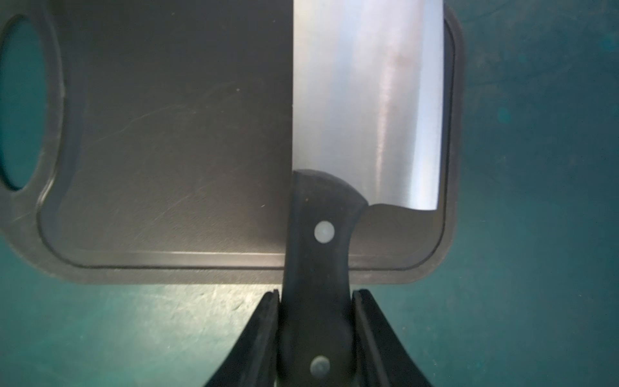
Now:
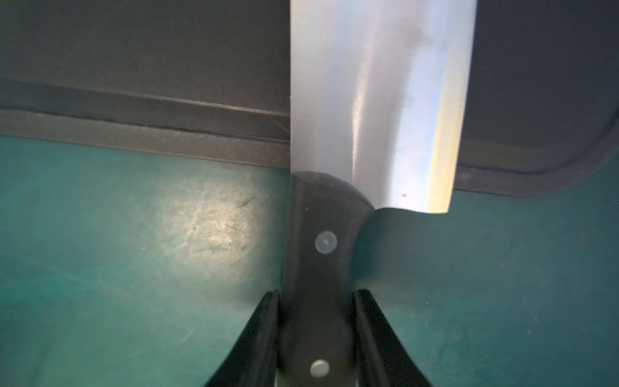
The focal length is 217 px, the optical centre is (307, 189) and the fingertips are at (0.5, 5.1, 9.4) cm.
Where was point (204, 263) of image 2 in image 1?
[209, 352]
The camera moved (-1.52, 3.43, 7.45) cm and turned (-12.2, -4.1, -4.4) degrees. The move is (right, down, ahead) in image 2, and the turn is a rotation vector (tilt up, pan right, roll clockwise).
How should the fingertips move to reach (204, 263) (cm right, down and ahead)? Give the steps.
Match in image 1: (209, 352)
Lens distortion: small
With the camera's turn undone = (209, 352) rotated by (12.2, 4.1, 4.4) degrees = (228, 280)
Parallax in x = 228 - 204 = 24 px
Pixels from centre = 228 - 307 = -79 px
Depth = (focal length · move right - pixels from centre · move ahead) / parallax = (217 · (-1.52) - (-79) · 7.45) / 24 = (-329.84 - (-588.55)) / 24 = 258.71 / 24 = 10.8 cm
Right of the camera ≈ -5.1 cm
Down from the camera ≈ 3.5 cm
Offset = (right, down, depth) - fingertips = (-5.1, 3.5, 10.8) - (0.5, 5.1, 9.4) = (-5.6, -1.6, 1.4) cm
Would closing now pinch that exact spot? no
